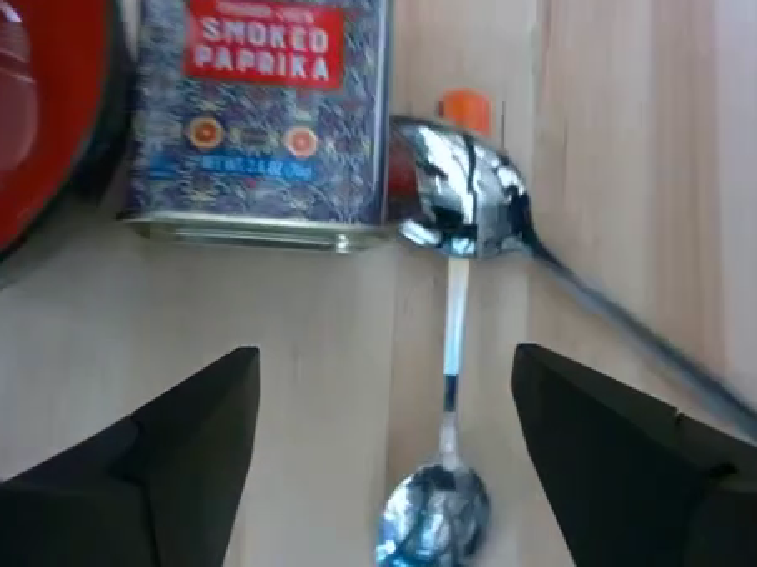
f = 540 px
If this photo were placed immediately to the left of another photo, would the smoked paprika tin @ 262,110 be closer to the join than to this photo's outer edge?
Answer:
no
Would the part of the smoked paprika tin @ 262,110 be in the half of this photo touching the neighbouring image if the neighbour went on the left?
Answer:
yes
